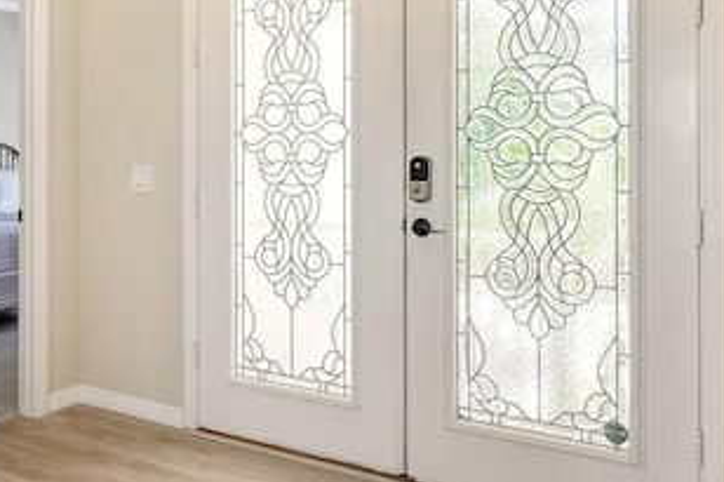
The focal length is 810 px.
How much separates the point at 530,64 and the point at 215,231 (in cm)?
143

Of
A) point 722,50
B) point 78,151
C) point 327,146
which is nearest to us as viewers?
point 722,50

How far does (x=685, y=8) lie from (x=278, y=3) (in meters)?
1.43

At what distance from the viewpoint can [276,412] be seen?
3287mm

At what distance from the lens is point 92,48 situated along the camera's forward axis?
11.8 feet

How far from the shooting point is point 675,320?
8.57 feet

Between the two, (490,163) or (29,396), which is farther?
(29,396)

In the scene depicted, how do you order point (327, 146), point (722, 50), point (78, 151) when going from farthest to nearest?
point (78, 151) → point (327, 146) → point (722, 50)

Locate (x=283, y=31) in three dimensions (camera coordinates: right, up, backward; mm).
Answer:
(-314, 830, -3130)

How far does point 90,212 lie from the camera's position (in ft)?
12.1

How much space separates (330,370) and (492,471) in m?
0.68

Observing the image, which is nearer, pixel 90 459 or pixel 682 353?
pixel 682 353

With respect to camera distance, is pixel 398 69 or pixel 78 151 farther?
pixel 78 151

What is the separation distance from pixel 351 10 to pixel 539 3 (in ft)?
2.23

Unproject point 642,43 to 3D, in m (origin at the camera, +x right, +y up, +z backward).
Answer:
(0.83, 0.60, -2.56)

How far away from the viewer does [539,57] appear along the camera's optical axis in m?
2.69

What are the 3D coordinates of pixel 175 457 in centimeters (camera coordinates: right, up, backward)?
(-75, -85, -320)

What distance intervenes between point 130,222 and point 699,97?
2311 mm

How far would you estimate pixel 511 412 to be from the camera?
286 centimetres

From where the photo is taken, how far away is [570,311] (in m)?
2.75

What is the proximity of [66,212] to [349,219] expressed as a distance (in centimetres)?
145

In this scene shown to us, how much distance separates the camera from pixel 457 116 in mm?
2830

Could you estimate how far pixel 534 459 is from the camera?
2822 millimetres
